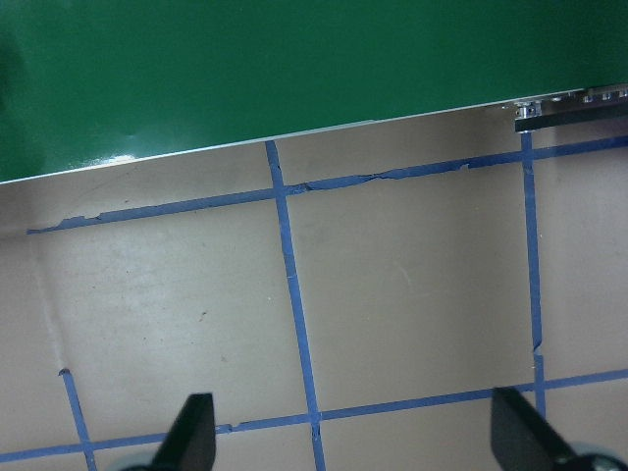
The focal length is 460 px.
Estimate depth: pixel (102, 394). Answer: 480 millimetres
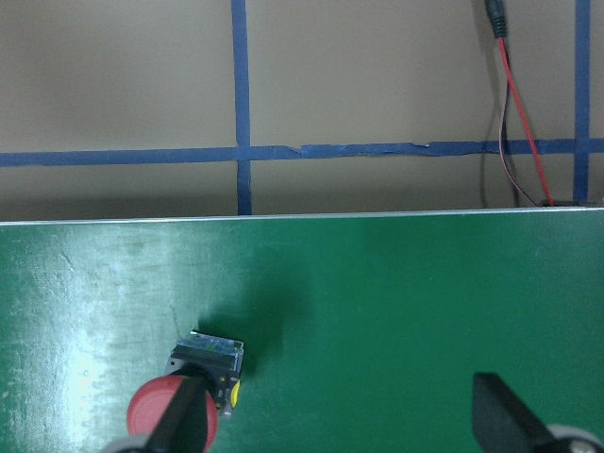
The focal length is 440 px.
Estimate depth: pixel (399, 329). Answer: 250 millimetres
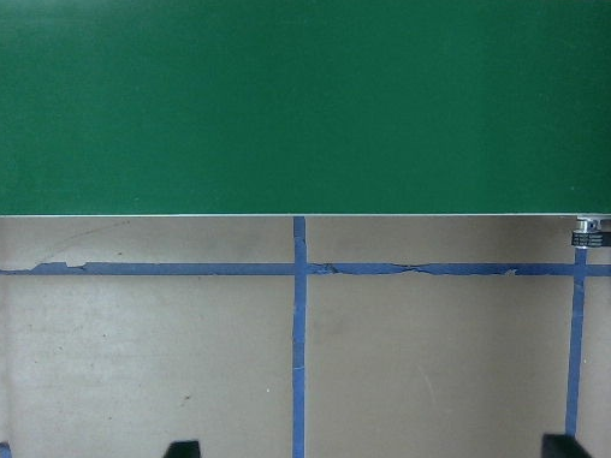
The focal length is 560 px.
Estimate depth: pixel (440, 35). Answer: 385 millimetres
